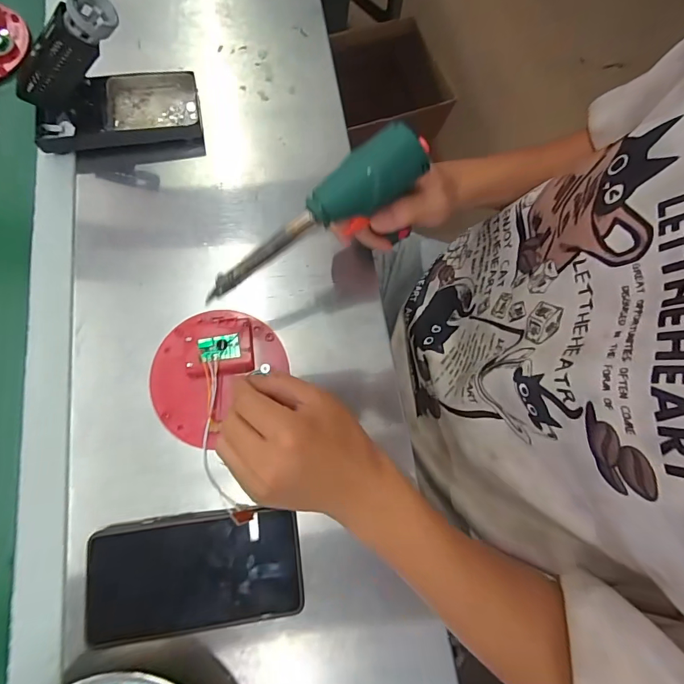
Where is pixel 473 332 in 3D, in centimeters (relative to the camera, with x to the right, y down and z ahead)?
(12.1, -1.3, 40.3)

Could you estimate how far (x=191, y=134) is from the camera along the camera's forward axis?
0.397 metres

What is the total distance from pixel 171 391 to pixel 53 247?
0.197 metres

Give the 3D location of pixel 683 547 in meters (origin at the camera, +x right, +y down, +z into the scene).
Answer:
(0.163, 0.098, 0.229)

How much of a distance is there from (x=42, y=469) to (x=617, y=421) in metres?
0.421

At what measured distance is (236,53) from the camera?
44.3cm

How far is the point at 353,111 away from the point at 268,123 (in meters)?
0.744

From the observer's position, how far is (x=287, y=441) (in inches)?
10.46

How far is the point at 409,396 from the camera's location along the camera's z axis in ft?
1.578

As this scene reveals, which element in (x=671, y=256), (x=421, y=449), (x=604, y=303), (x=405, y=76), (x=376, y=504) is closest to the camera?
(x=671, y=256)

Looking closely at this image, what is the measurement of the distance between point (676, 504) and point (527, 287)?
0.559ft

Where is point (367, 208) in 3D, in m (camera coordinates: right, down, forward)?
(0.016, -0.099, 0.288)

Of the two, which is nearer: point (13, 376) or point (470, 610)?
point (470, 610)

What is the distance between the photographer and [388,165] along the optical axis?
26.6 cm

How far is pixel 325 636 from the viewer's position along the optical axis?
0.355m

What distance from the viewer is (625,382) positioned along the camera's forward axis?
0.234 meters

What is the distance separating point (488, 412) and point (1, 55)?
0.644 m

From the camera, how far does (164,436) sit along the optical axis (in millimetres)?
359

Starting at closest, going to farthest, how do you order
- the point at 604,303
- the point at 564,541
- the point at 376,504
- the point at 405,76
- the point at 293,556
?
the point at 604,303 < the point at 376,504 < the point at 293,556 < the point at 564,541 < the point at 405,76

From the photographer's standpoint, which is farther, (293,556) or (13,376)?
(13,376)

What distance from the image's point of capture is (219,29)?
0.442 m

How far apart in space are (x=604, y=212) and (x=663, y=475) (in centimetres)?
15.9

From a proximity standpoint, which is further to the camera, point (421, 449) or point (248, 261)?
point (421, 449)
